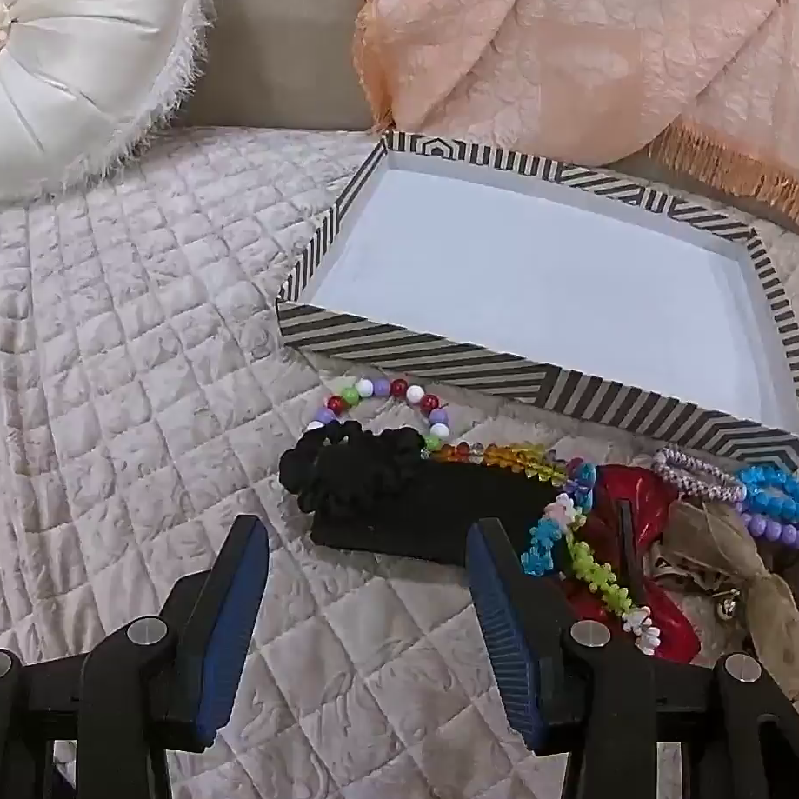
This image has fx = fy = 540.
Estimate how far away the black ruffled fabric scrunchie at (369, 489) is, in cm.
23.0
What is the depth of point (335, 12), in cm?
43.5
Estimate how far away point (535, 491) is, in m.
0.22
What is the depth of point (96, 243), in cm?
38.3
